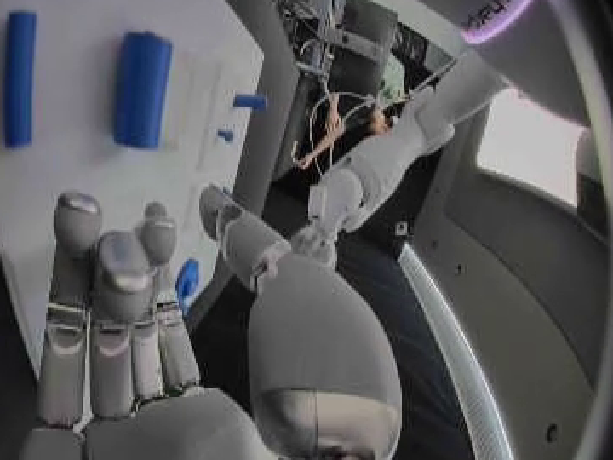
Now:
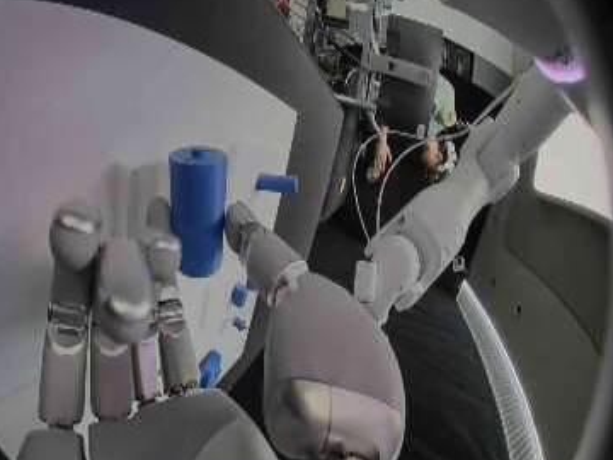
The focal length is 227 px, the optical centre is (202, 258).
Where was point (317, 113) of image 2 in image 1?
[279, 61]
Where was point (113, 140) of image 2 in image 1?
[139, 18]
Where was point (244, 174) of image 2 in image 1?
[224, 93]
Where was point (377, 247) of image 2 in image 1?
[327, 179]
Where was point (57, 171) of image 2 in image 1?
[96, 23]
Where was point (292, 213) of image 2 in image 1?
[254, 149]
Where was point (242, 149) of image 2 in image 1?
[224, 70]
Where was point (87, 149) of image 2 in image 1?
[121, 16]
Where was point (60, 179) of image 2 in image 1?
[97, 32]
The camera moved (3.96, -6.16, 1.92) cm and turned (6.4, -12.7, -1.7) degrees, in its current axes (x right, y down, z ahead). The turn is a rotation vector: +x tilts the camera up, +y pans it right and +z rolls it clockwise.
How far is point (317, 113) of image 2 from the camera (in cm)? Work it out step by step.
In image 1: (279, 61)
Lens distortion: too large to triangulate
Estimated depth ≈ 36.3 cm
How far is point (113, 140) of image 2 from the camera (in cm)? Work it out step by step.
In image 1: (139, 18)
Lens distortion: too large to triangulate
Estimated depth ≈ 11.6 cm
